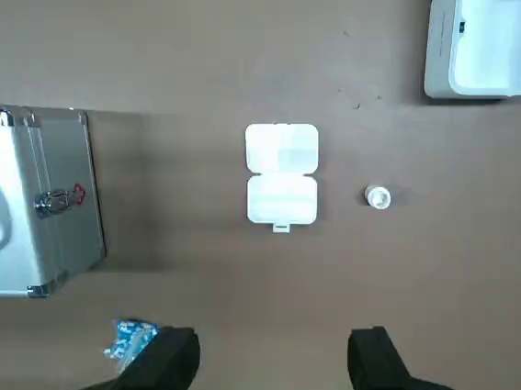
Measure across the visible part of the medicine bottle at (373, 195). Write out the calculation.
Physical size ≈ 4.1 cm
Edges: (364, 193), (390, 200)
Size in pixels = √((390 - 364)² + (200 - 193)²) = 27 px
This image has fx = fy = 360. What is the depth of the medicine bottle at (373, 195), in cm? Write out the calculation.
Distance = focal length × physical size / size in pixels = 360 × 4.1 / 27 = 54.7 cm
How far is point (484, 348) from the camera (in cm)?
64.5
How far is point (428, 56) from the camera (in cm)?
49.7
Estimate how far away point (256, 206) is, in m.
0.57
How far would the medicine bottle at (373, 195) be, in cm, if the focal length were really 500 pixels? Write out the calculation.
Distance = focal length × physical size / size in pixels = 500 × 4.1 / 27 = 75.9 cm
